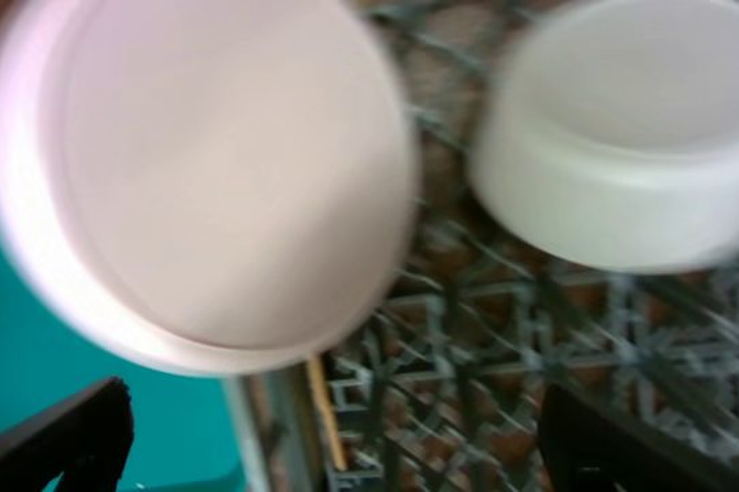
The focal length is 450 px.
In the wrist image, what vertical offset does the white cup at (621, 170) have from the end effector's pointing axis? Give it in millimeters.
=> Up: 31 mm.
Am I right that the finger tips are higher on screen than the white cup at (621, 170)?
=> No.
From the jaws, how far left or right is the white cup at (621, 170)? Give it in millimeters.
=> Right: 98 mm.
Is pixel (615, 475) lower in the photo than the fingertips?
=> Yes.
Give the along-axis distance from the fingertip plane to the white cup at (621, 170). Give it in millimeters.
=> 77 mm.
